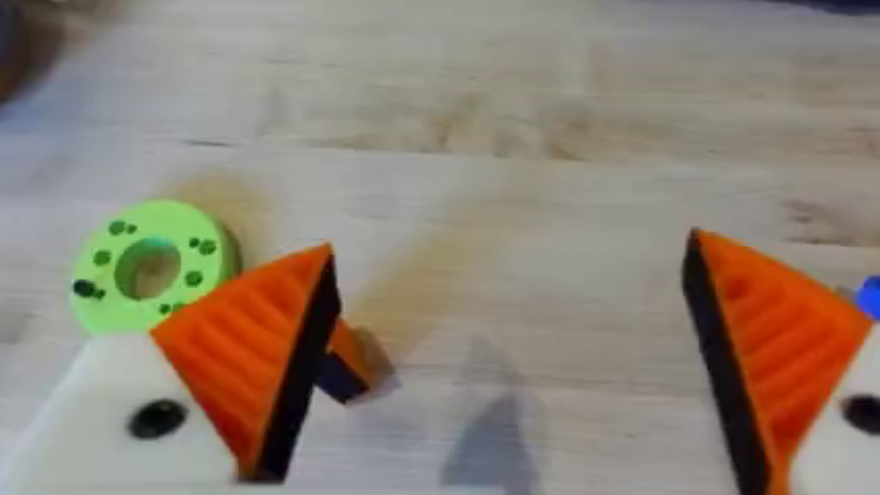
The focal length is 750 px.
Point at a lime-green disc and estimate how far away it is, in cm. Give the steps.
Location: (163, 239)
Edge pixels: (74, 309), (215, 220)
Span in pixels = √((215 - 74)² + (309 - 220)²) = 167 px
True span ≈ 8.9 cm
Distance from the camera = focal length × true span / span in pixels = 750 × 8.9 / 167 = 40.0 cm
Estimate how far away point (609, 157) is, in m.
0.455
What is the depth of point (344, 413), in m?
0.401
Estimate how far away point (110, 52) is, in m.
0.515
